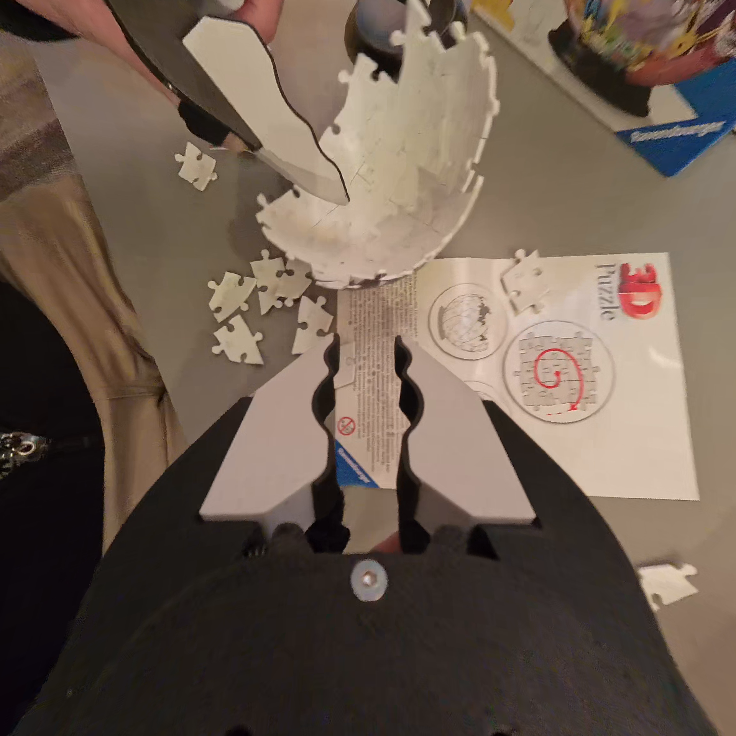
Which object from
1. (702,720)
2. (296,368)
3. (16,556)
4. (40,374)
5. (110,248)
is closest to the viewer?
(702,720)

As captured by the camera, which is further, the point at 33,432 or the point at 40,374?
the point at 40,374

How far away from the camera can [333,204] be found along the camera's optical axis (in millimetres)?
200

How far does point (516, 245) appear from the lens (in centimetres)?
21.2

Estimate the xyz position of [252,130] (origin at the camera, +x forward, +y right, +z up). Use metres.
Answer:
(0.140, -0.053, 0.108)

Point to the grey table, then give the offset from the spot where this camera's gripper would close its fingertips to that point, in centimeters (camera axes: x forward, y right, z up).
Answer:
(557, 191), offset (6.0, 13.1, 10.7)

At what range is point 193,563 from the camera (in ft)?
0.180

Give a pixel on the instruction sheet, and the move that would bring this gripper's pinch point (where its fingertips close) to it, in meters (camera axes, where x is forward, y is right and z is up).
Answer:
(637,398), offset (0.038, 0.166, -0.033)

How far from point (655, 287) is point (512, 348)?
3.84 inches

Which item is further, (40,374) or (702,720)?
(40,374)

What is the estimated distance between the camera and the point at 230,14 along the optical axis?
0.509ft

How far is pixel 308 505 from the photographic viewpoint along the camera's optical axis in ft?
0.227

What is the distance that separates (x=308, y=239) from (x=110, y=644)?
190mm

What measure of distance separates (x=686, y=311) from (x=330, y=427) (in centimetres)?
23.9

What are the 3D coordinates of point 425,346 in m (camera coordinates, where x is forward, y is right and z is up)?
(0.209, 0.039, 0.014)

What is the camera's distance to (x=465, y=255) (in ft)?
0.704

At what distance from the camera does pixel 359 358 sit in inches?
8.41

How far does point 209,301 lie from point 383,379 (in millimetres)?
142

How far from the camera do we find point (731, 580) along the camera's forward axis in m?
0.174
